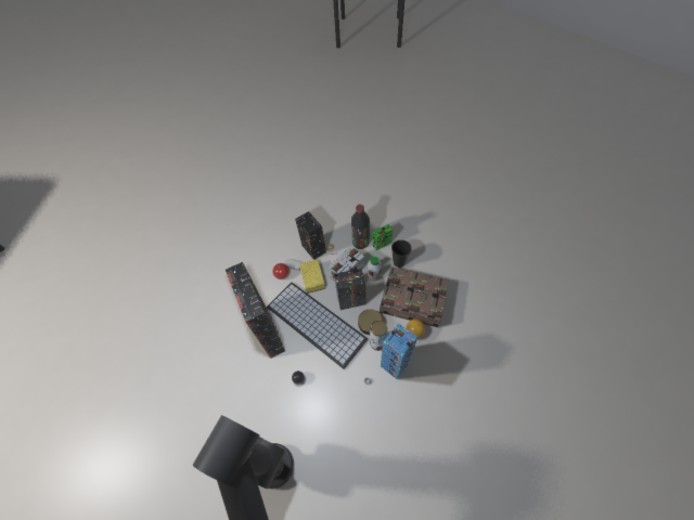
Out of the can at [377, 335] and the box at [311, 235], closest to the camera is the can.
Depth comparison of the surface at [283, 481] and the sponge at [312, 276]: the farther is the sponge at [312, 276].
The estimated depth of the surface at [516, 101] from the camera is 1.91m.
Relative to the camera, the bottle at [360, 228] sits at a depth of 1.32m.
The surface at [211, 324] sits 1.29m from the camera.
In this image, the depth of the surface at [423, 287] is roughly 1.26m.
